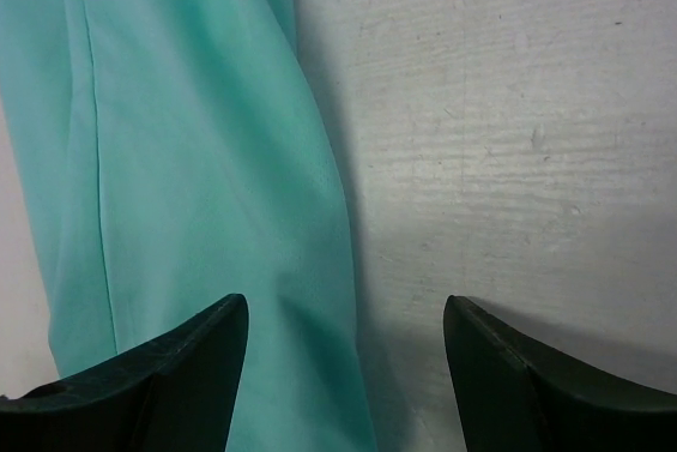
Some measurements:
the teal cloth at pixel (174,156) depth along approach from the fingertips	6.6 cm
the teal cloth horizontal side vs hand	left
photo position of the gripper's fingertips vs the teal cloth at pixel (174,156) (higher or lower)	lower
